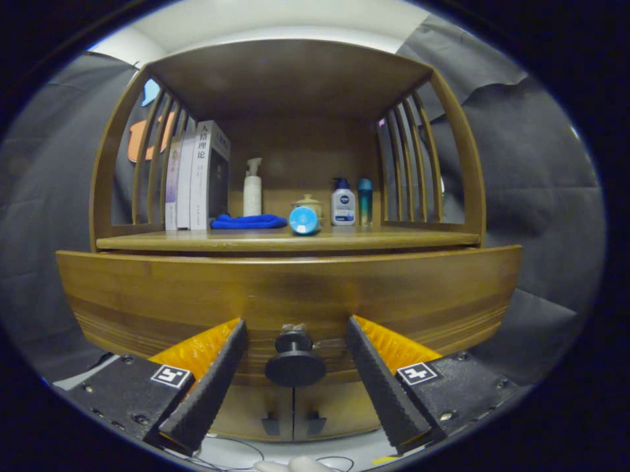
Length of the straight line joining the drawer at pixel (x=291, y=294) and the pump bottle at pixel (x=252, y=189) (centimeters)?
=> 40 centimeters
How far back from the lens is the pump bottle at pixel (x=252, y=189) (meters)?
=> 0.48 meters
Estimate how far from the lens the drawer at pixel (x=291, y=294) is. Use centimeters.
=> 14 centimeters
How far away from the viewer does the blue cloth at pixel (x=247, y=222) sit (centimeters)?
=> 39 centimeters
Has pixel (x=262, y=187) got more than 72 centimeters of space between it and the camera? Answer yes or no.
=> No
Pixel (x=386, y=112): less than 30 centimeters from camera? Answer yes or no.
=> No
